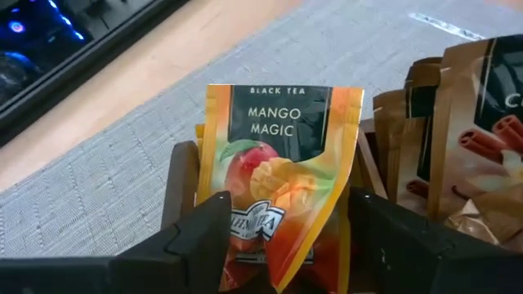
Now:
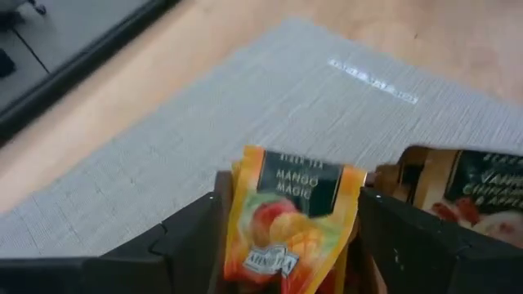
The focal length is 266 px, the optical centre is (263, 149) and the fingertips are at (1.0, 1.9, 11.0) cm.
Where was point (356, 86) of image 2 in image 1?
[446, 40]
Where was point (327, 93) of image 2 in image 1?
[404, 49]
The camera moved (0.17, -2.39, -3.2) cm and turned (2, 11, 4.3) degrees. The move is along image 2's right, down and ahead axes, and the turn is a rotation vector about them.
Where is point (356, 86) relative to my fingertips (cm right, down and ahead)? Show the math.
Same point in image 1: (446, 40)
Lens distortion: small
Without the rotation = (446, 40) rotated by (-2, -11, -4.3) degrees = (370, 51)
Parallax in y = 51 - 86 = -35 px
Pixels from centre = 51 - 149 = -98 px
Depth = (focal length * move down - pixels from centre * move ahead) / parallax = (266 * (-2.39) - (-98) * (-3.2)) / (-35) = (-635.74 - 313.6) / (-35) = -949.34 / (-35) = 27.1 cm
Right of the camera = (x - centre x) * depth / focal length = (356 - 263) * 27.1 / 266 = 9.5 cm
Down from the camera = (y - centre y) * depth / focal length = (86 - 149) * 27.1 / 266 = -6.4 cm
Offset = (right, down, depth) - fingertips = (9.5, -6.4, 27.1) - (1.0, 1.9, 11.0) = (8.5, -8.3, 16.1) cm
Between the fingers? no
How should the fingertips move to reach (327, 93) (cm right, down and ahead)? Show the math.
Same point in image 1: (404, 49)
Lens distortion: small
Without the rotation = (404, 49) rotated by (-2, -11, -4.3) degrees = (336, 59)
Parallax in y = 59 - 93 = -34 px
Pixels from centre = 59 - 149 = -90 px
Depth = (focal length * move down - pixels from centre * move ahead) / parallax = (266 * (-2.39) - (-90) * (-3.2)) / (-34) = (-635.74 - 288) / (-34) = -923.74 / (-34) = 27.2 cm
Right of the camera = (x - centre x) * depth / focal length = (327 - 263) * 27.2 / 266 = 6.5 cm
Down from the camera = (y - centre y) * depth / focal length = (93 - 149) * 27.2 / 266 = -5.7 cm
Offset = (right, down, depth) - fingertips = (6.5, -5.7, 27.2) - (1.0, 1.9, 11.0) = (5.5, -7.6, 16.2) cm
Between the fingers? no
